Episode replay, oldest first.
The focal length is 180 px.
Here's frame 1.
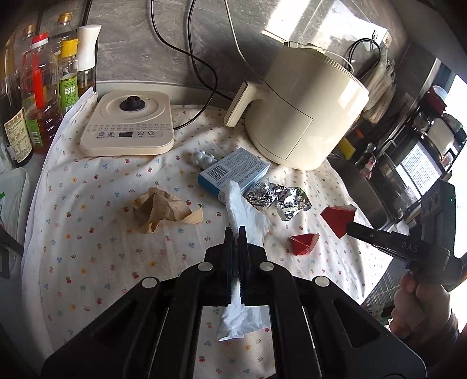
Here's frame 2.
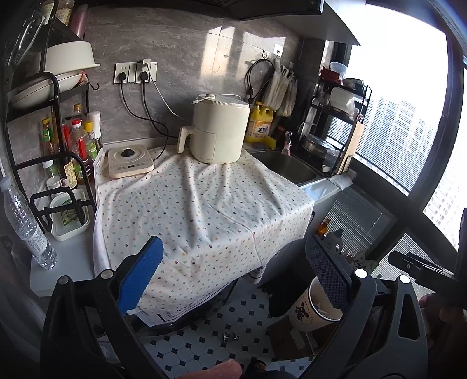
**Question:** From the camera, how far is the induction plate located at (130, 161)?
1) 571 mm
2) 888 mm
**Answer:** 1)

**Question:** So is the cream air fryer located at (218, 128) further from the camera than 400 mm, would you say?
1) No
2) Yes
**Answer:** 2)

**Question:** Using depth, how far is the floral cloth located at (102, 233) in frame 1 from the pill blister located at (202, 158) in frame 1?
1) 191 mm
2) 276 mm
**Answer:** 1)

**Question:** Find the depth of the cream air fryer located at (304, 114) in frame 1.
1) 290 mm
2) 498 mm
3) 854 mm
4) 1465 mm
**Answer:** 1)

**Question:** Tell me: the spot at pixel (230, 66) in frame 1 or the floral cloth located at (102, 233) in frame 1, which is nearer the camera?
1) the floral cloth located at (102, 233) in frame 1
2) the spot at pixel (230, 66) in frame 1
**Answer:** 1)

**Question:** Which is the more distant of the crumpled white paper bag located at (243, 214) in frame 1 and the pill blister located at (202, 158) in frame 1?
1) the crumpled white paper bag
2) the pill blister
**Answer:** 2)

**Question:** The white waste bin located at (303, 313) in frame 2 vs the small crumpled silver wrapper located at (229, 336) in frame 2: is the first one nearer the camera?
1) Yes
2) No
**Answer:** 1)

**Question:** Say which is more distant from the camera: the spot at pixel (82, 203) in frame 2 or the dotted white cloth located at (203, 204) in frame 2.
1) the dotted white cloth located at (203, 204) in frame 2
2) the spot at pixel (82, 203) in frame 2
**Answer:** 1)

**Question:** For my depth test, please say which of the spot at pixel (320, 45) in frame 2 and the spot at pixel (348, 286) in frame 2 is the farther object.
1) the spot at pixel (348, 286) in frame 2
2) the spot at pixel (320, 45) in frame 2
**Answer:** 2)

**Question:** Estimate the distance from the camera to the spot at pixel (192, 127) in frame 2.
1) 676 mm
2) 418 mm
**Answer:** 1)

